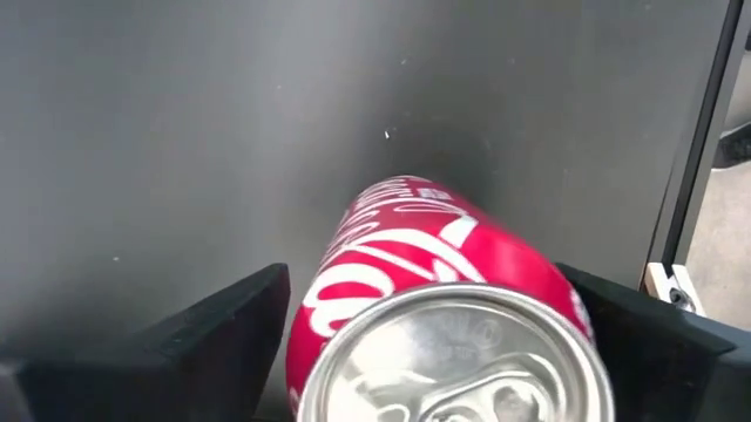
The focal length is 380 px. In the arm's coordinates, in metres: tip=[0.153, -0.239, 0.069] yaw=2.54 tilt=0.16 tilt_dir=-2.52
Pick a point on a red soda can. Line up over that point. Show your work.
Red soda can: at (424, 345)
Going straight down, the gripper lands at: (413, 281)
Error right in the picture ~ -0.005 m (measured parallel to the ground, though from here the point appears right of the landing spot)
Error up in the picture ~ 0.007 m (measured parallel to the ground, though from here the point appears below the landing spot)
Picture right, in the arm's axes = (cos(yaw), sin(yaw)) = (cos(2.54), sin(2.54)) = (-0.824, 0.566)
Picture up, in the arm's axes = (-sin(yaw), cos(yaw)) = (-0.566, -0.824)
Move = error right * picture right + error up * picture up = -0.005 * (-0.824, 0.566) + 0.007 * (-0.566, -0.824) = (0.000, -0.009) m
New position = tip + move = (0.153, -0.239) + (0.000, -0.009) = (0.153, -0.248) m
Distance to move = sqrt(0.000**2 + (-0.009)**2) = 0.009 m
Lined up already (within 0.02 m)? 0.009 < 0.02, so yes
